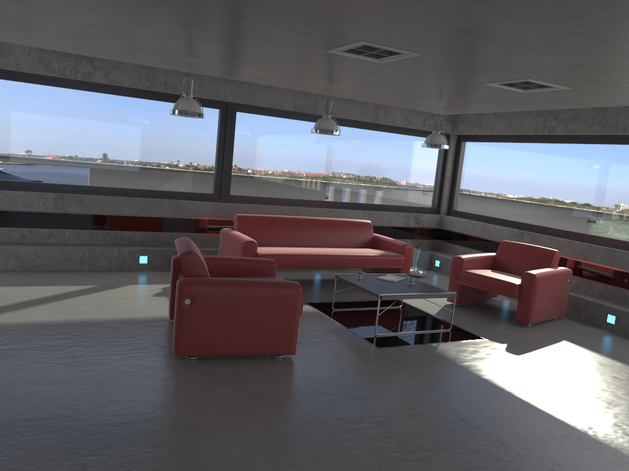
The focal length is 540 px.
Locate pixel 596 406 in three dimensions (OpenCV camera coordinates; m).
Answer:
(2.26, 1.37, 4.35)

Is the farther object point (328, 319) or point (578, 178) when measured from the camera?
point (578, 178)

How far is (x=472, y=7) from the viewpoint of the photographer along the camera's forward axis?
9.94 ft

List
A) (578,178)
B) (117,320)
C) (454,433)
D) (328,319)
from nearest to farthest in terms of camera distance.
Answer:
(454,433)
(117,320)
(328,319)
(578,178)

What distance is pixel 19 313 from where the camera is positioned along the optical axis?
17.0ft

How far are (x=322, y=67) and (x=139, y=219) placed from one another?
373 cm

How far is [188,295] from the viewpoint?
4.35 meters

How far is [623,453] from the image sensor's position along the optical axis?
3.61 metres

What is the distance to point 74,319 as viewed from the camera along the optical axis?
5.18 m

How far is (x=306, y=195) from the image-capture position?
897cm

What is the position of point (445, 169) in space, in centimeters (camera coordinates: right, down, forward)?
(243, -122, 1009)

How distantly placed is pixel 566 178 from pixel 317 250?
3.85 m

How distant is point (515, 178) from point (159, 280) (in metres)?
5.78

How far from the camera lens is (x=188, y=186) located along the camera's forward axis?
808 cm

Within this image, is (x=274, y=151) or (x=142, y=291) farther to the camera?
(x=274, y=151)

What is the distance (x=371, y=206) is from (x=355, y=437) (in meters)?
6.36

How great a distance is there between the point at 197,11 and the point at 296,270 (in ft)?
17.4

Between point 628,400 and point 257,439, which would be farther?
point 628,400

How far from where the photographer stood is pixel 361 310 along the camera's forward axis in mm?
6578

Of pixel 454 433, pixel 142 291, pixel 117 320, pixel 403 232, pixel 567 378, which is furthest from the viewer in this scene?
pixel 403 232

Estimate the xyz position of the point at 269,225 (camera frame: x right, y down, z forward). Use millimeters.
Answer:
(-638, -143, 7699)

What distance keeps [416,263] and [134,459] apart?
262 inches

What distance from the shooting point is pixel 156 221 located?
25.6 feet
